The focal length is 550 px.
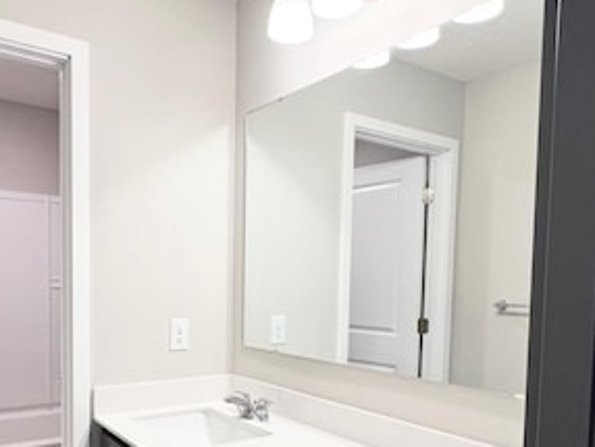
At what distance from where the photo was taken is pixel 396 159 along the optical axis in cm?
170

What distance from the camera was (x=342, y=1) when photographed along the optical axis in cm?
173

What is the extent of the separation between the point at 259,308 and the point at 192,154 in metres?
0.66

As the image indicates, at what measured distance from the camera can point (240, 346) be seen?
221 cm

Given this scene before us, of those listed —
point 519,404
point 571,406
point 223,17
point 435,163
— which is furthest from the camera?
point 223,17

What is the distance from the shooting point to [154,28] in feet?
7.10

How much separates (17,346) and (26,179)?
1.05 m

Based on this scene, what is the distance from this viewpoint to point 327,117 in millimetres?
1933

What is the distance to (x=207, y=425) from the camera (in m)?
1.97

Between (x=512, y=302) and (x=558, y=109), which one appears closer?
(x=558, y=109)

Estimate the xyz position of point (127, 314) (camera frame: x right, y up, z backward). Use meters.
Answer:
(-0.64, -0.35, -1.98)

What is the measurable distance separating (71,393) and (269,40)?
1481 mm

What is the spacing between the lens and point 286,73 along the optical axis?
2.10m

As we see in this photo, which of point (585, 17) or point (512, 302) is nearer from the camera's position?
point (585, 17)

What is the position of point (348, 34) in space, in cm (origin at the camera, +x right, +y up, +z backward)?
(15, 56, -186)

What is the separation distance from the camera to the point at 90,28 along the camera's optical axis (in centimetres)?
201

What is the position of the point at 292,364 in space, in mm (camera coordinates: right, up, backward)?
(-24, -530, -1971)

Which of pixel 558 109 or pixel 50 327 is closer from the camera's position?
pixel 558 109

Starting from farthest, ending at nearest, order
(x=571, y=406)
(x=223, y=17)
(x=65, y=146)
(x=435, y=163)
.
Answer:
(x=223, y=17) > (x=65, y=146) > (x=435, y=163) > (x=571, y=406)

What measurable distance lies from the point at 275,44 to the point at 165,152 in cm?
56

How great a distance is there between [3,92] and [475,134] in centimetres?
284

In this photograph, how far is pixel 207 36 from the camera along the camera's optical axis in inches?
90.9

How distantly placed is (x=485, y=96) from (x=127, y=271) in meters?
1.30
